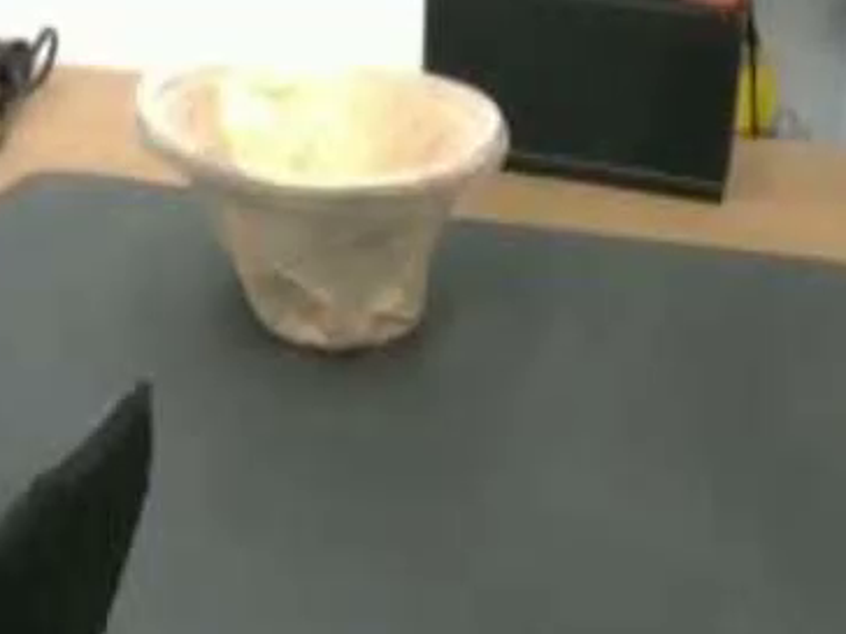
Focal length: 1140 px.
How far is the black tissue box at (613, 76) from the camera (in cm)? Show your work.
Actual size ~ 19.4 cm
Opposite edges: (423, 45), (734, 97)
Size in pixels = sqrt((734 - 423)**2 + (97 - 45)**2) = 315 px
Depth = focal length * actual size / size in pixels = 1140 * 19.4 / 315 = 70.2 cm
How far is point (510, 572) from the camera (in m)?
0.359
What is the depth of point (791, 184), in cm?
75.2
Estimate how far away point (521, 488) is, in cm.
39.9
